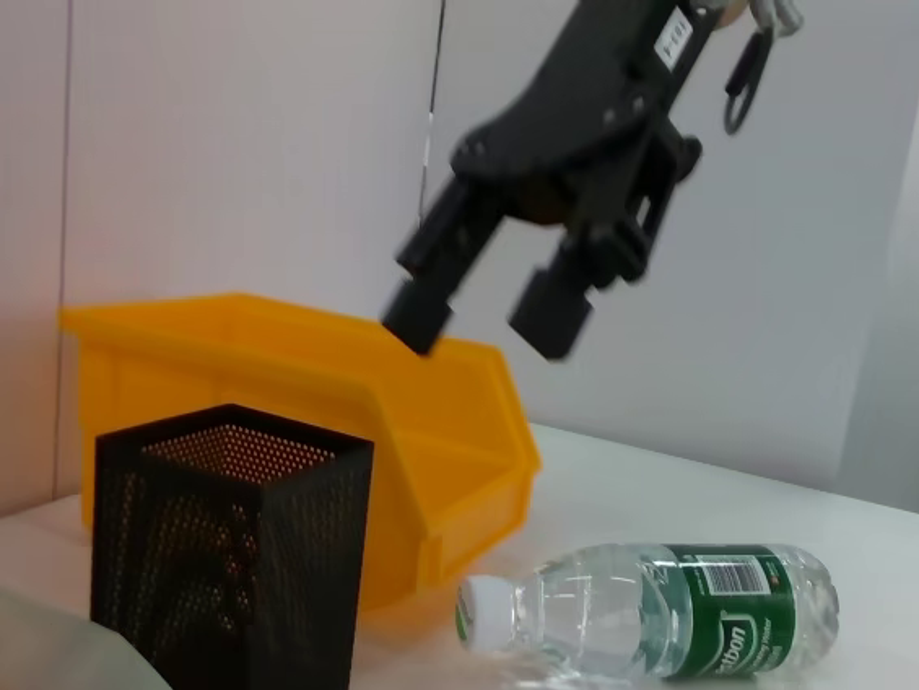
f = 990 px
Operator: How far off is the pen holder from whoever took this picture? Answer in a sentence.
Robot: The estimated depth of the pen holder from the camera is 32.8 cm.
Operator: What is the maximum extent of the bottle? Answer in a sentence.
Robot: Physically, the bottle is about 18.2 cm in length.
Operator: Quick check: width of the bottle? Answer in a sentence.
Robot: The real-world width of the bottle is close to 5.7 cm.
